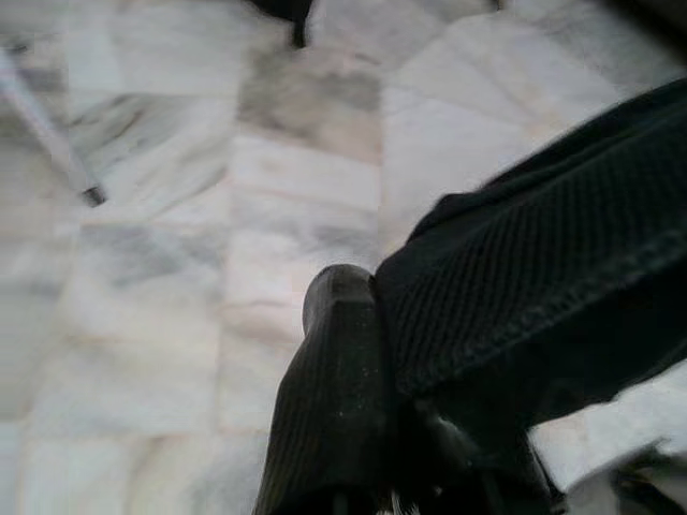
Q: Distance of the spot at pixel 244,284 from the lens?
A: 30.2 in
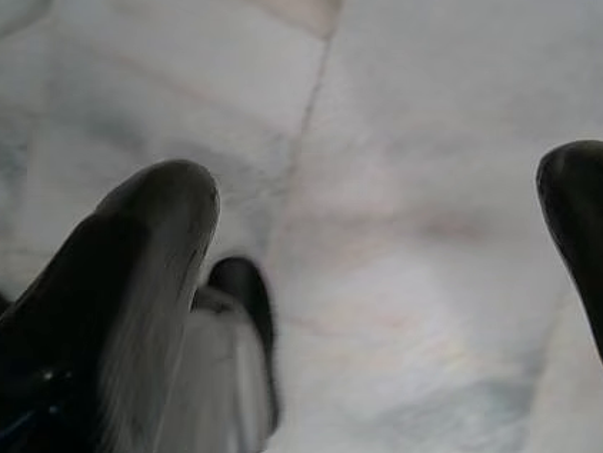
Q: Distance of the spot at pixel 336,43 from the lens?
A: 24.4 in
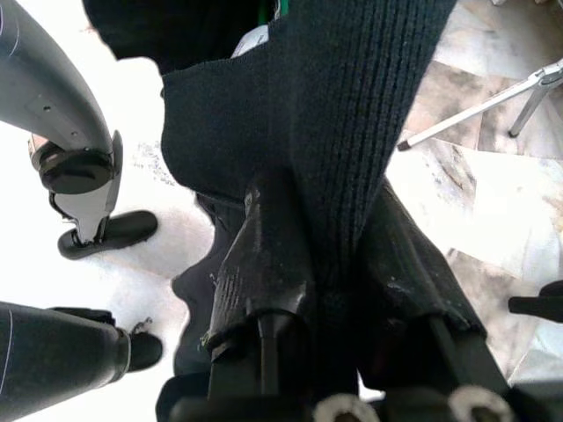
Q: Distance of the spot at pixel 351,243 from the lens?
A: 2.4 in
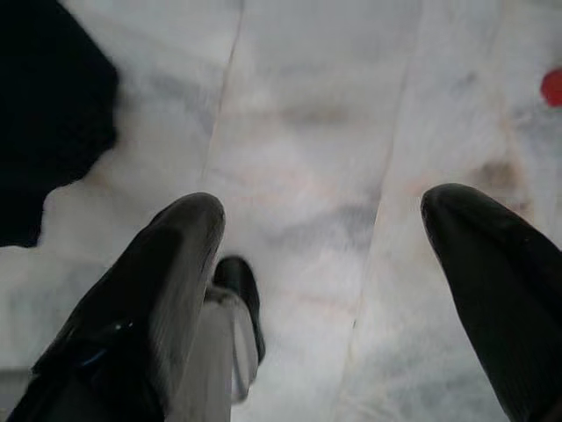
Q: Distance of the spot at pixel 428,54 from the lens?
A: 25.0 in
